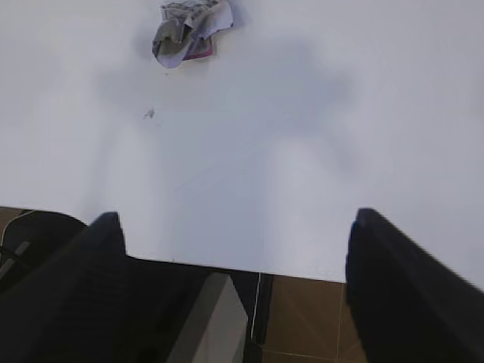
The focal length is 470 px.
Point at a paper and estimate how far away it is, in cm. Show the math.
Location: (183, 39)
Endpoints: (152, 42), (232, 15)
Apparent span = √((232 - 152)² + (42 - 15)²) = 84 px
True span ≈ 5.4 cm
Depth = focal length × true span / apparent span = 470 × 5.4 / 84 = 30.2 cm
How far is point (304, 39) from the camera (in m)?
0.312
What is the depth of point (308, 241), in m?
0.309
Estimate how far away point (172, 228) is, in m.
0.318
